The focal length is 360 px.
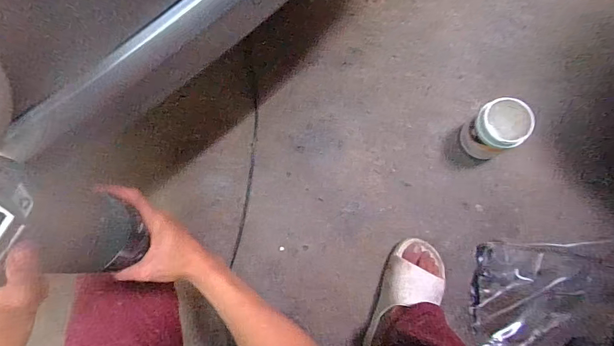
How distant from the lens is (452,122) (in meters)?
0.777

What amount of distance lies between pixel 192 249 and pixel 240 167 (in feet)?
1.234

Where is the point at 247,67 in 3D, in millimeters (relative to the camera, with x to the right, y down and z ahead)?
(-135, -239, 819)

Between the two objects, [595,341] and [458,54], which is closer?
[595,341]

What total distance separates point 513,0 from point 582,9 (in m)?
0.164

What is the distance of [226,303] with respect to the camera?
17.34 inches

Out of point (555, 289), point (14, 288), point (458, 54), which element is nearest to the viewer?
point (14, 288)

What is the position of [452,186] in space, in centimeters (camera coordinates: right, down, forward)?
(30.6, 2.9, 75.7)

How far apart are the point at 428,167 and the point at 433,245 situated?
0.165 m

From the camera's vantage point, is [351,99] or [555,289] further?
[351,99]

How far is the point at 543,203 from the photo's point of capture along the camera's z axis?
2.456 feet

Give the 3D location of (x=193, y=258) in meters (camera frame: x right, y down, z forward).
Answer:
(-0.139, 0.105, 0.441)

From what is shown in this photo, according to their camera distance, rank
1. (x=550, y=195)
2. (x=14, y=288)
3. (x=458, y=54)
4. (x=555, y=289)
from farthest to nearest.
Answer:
(x=458, y=54), (x=550, y=195), (x=555, y=289), (x=14, y=288)

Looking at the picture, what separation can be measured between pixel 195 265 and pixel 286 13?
2.110ft

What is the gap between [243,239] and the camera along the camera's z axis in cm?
77.7

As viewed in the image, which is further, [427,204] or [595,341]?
[427,204]

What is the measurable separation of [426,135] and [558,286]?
14.53 inches

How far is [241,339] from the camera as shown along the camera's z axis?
0.433 meters

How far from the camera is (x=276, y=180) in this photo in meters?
0.805

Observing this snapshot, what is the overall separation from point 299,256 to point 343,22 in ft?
1.826

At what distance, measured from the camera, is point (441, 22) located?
2.815ft

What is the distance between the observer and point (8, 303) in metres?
0.278

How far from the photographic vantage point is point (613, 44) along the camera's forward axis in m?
0.742
